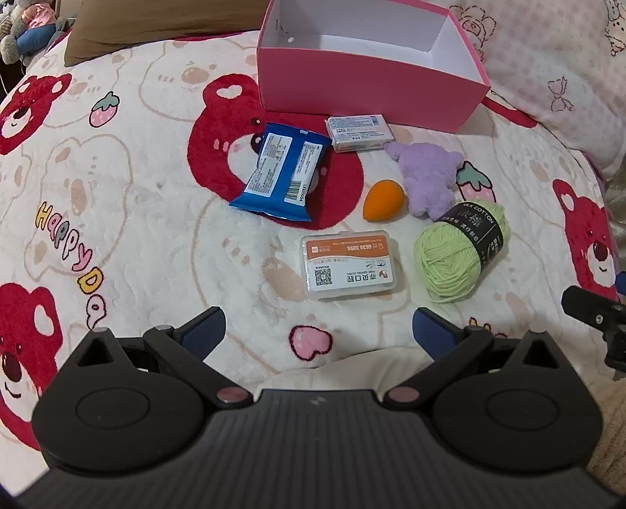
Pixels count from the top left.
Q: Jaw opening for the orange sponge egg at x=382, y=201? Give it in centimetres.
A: 4.4 centimetres
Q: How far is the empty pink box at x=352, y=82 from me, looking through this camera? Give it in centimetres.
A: 30.6 centimetres
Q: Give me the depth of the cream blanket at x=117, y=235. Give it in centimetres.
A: 28.1 centimetres
